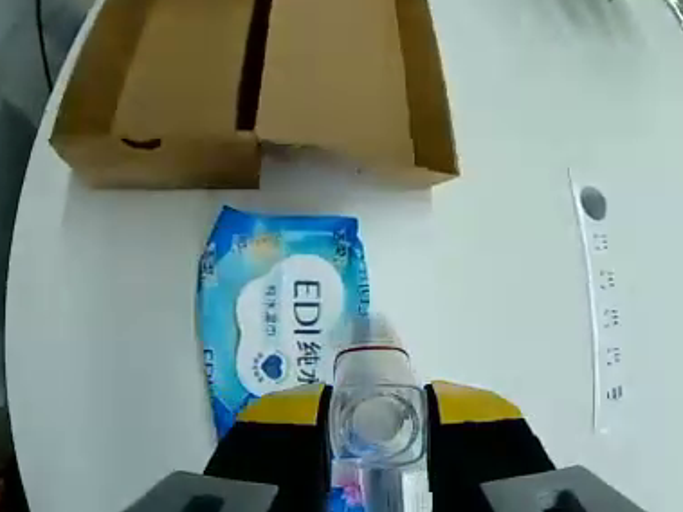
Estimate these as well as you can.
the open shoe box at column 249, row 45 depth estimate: 32.7 centimeters
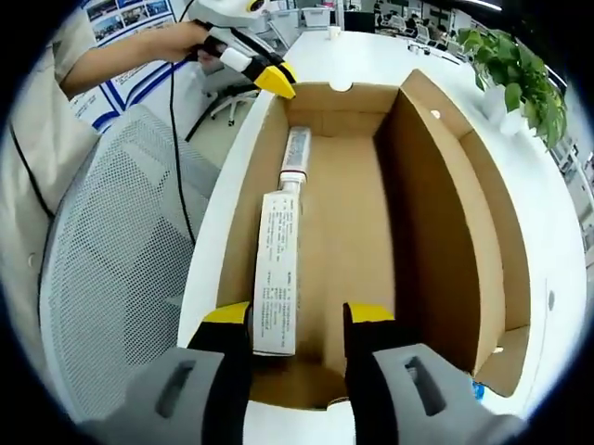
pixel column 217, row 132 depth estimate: 159.7 centimeters
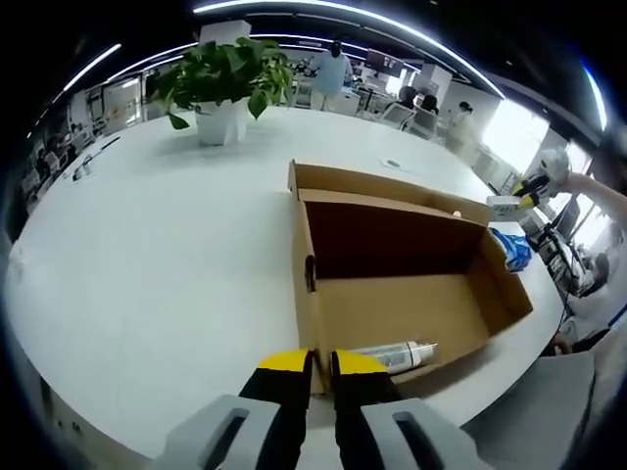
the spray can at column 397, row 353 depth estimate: 16.5 centimeters
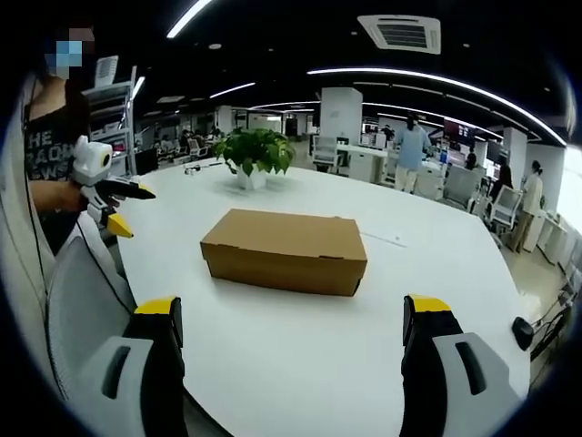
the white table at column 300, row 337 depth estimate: 25.3 centimeters
